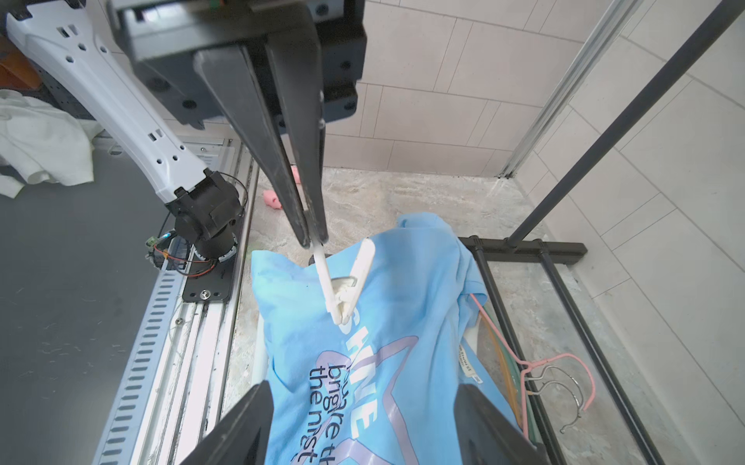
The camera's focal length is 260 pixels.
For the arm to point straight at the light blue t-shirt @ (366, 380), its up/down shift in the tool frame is 153 millimeters down.
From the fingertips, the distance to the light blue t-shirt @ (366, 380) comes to 199 millimeters.
